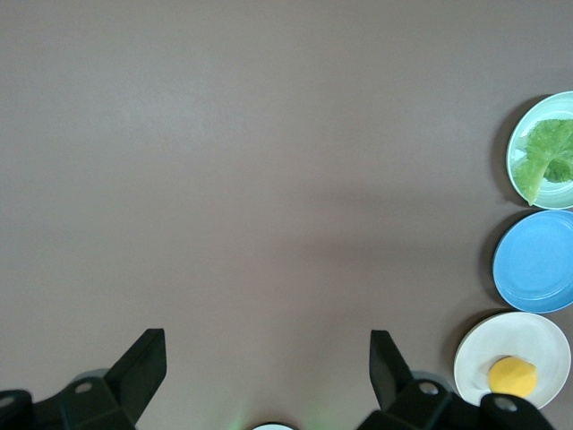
Is there a blue plate in this image? Yes
Does this frame include the lettuce? Yes
How far is the lemon from where the picture was taken? It may not be in the frame, in which case answer None. 659 mm
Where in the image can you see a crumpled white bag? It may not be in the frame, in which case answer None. None
